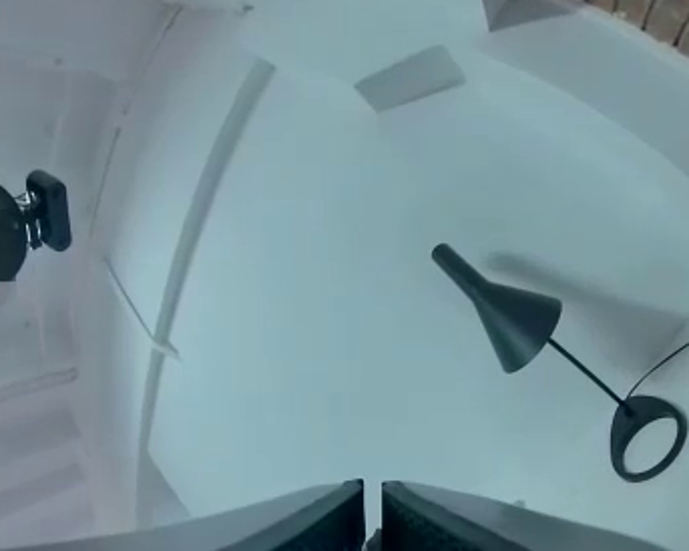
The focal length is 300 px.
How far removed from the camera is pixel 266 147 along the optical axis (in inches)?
36.49

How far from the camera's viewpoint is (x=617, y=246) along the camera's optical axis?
1.507ft

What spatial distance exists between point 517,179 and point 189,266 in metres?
1.120

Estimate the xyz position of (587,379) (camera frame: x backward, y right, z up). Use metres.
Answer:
(-0.476, 0.490, -0.191)

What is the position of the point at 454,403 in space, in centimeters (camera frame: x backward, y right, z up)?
(-62.0, 25.2, -28.7)

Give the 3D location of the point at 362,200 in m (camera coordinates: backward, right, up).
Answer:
(-0.753, 0.043, 0.187)

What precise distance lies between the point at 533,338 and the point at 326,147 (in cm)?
69.2

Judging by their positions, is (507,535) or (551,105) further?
(551,105)

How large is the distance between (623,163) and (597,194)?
7.9cm

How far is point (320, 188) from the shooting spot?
819mm

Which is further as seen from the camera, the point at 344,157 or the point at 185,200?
the point at 185,200

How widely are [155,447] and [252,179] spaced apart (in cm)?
160.3

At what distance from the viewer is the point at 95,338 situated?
1.718 metres

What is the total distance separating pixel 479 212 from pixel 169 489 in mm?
2701

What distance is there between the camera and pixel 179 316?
1.194 meters

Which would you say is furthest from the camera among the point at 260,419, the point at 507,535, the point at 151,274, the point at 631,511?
the point at 151,274

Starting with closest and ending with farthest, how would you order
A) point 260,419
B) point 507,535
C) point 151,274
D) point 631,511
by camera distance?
1. point 507,535
2. point 631,511
3. point 260,419
4. point 151,274

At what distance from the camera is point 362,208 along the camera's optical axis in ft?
2.470

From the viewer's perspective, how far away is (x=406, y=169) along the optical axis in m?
0.694

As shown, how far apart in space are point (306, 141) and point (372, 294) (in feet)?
1.548

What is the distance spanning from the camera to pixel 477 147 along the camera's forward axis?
61.2cm

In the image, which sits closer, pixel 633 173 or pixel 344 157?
pixel 633 173

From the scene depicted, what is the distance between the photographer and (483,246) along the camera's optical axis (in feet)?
1.975
